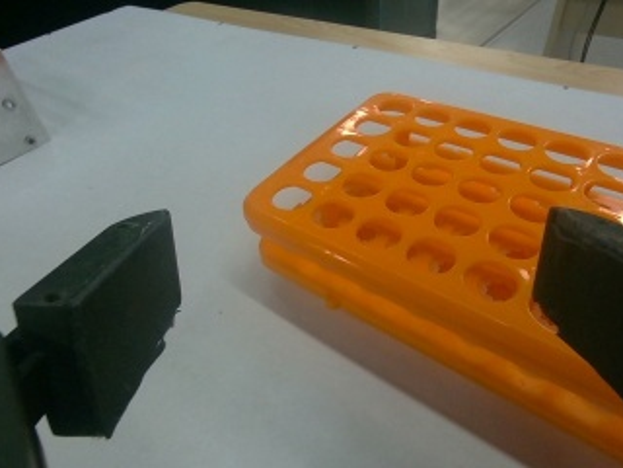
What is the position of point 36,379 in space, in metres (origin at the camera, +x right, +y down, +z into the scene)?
(-0.041, 0.022, 0.065)

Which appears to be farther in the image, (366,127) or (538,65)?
(538,65)

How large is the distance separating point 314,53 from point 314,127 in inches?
5.74

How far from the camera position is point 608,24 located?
3.868 ft

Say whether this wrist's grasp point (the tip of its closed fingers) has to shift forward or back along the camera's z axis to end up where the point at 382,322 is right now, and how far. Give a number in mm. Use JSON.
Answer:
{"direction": "forward", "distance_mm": 56}

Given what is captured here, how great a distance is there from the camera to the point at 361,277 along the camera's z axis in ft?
0.528

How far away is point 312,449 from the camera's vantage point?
0.510 ft

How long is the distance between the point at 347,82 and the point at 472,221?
24.6 centimetres

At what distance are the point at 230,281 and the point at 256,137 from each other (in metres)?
0.140

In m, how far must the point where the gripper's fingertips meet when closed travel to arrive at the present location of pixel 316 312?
0.093

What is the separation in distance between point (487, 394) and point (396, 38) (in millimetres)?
437

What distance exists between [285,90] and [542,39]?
2251 millimetres

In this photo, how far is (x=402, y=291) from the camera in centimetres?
14.9

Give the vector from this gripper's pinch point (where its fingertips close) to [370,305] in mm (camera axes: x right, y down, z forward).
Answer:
(11, 20, 55)

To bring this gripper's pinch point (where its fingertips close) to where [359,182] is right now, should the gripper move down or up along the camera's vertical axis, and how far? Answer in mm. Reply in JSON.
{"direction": "up", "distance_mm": 32}

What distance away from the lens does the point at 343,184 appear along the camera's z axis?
0.190m

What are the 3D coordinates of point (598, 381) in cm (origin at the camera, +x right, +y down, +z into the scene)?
(7.5, 3.8, 10.7)

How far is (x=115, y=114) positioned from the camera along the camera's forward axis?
37.2 cm

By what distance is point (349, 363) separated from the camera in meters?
0.179

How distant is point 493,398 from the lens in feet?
0.528

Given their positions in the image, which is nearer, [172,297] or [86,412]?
[86,412]

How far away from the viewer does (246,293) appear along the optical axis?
213 millimetres

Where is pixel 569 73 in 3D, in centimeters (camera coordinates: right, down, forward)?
(24.0, -14.9, 38.2)

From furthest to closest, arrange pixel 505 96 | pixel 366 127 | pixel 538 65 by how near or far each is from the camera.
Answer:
pixel 538 65 → pixel 505 96 → pixel 366 127

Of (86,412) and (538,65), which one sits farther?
(538,65)

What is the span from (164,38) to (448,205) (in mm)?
462

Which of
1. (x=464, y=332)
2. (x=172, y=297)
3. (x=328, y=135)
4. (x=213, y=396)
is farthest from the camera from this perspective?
(x=328, y=135)
